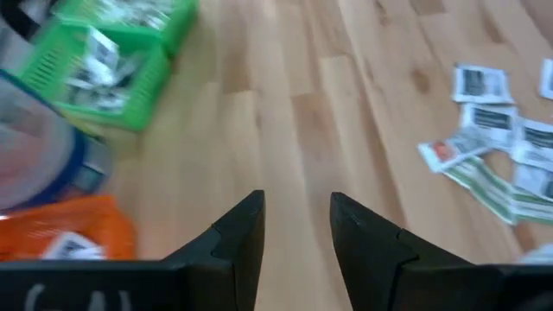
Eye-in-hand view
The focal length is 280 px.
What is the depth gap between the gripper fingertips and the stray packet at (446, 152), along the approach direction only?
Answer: ~17.3 centimetres.
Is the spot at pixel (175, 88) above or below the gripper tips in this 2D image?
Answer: Above.
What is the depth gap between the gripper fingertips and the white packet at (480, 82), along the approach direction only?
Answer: ~22.5 centimetres.
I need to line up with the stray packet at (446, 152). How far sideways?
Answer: Right: 16.1 centimetres.
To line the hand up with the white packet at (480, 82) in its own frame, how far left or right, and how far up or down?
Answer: Right: 21.6 centimetres; up: 2.9 centimetres.
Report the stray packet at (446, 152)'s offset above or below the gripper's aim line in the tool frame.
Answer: Down: 3.6 centimetres.
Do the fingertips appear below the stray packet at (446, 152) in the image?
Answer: Yes.
